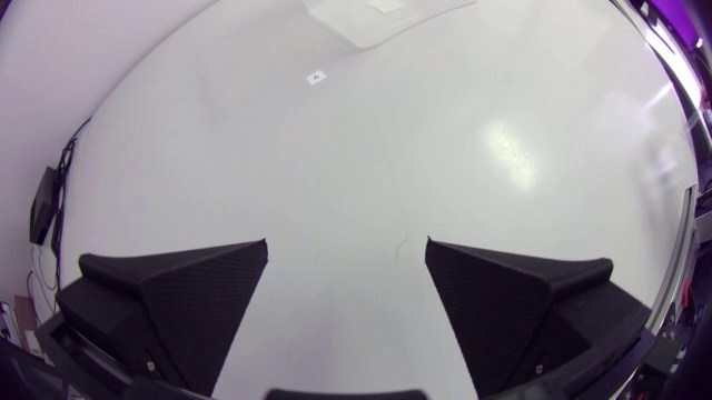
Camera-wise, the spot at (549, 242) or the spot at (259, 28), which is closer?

spot at (549, 242)

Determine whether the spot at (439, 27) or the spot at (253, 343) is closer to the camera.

spot at (253, 343)

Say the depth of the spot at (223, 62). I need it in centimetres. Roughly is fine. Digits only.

29

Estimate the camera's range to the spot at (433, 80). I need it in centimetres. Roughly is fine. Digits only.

23

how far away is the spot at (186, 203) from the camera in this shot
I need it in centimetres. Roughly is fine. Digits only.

23

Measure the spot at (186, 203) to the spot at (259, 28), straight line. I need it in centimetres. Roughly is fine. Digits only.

26

